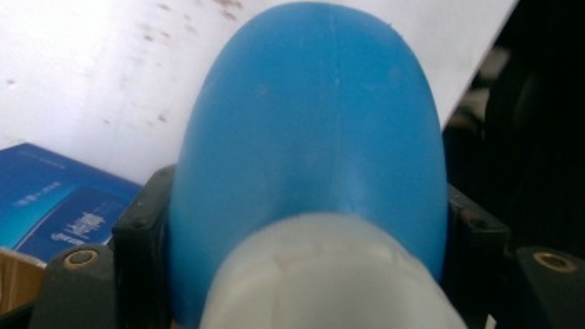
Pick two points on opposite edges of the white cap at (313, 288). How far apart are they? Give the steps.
Actual span ≈ 3.5 cm
Edges: (212, 288), (439, 288)
Span in pixels = 439 - 212 = 227 px
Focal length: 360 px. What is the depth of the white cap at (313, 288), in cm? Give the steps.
Depth = focal length * actual span / span in pixels = 360 * 3.5 / 227 = 5.6 cm
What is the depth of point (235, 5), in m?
0.33
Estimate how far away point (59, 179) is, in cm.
32.9
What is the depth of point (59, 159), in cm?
36.7
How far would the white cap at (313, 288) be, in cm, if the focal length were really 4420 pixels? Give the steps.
Depth = focal length * actual span / span in pixels = 4420 * 3.5 / 227 = 68.1 cm
